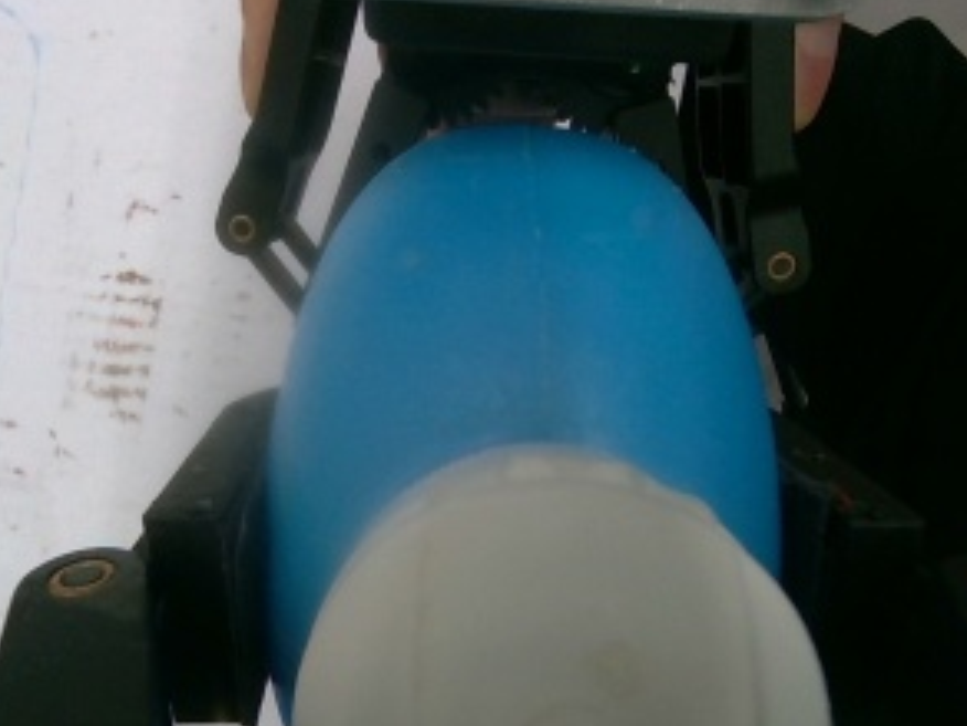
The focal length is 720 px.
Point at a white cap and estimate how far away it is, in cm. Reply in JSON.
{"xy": [558, 644], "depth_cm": 5.4}
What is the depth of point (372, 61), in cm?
33.6
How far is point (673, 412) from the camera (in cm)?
6.8
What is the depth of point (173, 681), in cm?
7.7
